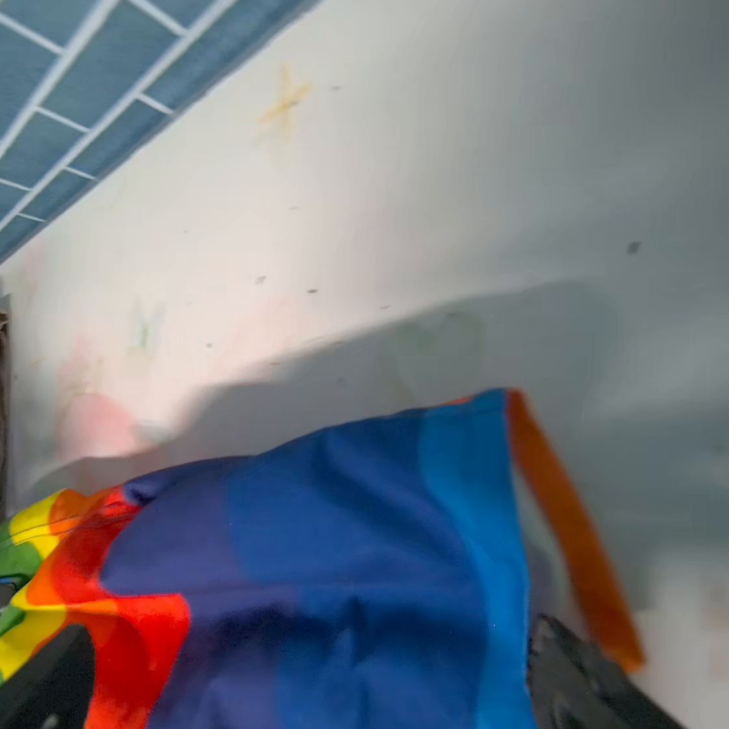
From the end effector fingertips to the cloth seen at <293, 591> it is 4.8 cm.
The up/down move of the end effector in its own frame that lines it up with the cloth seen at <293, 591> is 3.1 cm down.
